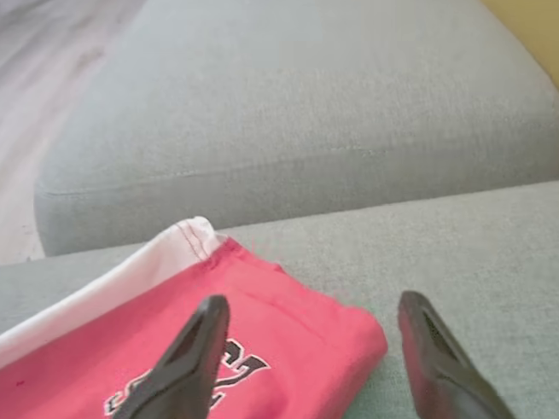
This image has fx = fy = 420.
<question>closest to cam between the spot at pixel x=144, y=28 and the spot at pixel x=492, y=359? Reply in plain English.</question>
<answer>The spot at pixel x=492, y=359 is the nearer one.</answer>
<question>How much farther away does the spot at pixel x=0, y=92 sit than the spot at pixel x=26, y=241? No need to be exact. Reply in plain English.</question>
<answer>The spot at pixel x=0, y=92 sits 74 cm further back.</answer>
<question>Which of the spot at pixel x=408, y=157 and the spot at pixel x=540, y=293 is at the front, depth-wise? Reply in plain English.</question>
<answer>The spot at pixel x=540, y=293, I think.</answer>
